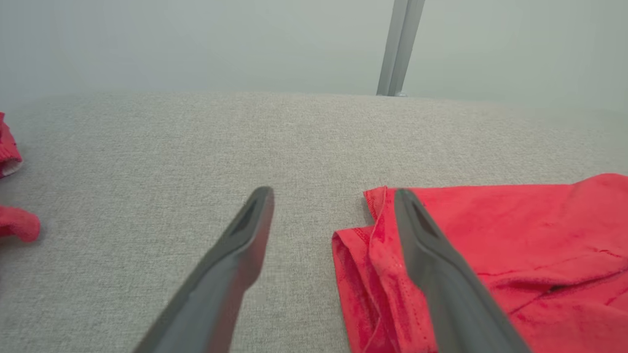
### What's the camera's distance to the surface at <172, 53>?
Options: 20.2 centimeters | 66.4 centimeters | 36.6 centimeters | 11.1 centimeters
66.4 centimeters

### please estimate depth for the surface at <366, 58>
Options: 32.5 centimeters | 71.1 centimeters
71.1 centimeters

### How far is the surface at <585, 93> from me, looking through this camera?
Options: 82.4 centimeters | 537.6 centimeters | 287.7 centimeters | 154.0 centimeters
82.4 centimeters

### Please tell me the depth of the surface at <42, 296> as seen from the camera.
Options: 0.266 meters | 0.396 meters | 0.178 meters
0.178 meters

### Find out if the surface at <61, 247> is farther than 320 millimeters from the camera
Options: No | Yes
No

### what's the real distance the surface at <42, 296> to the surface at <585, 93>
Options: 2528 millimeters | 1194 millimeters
1194 millimeters

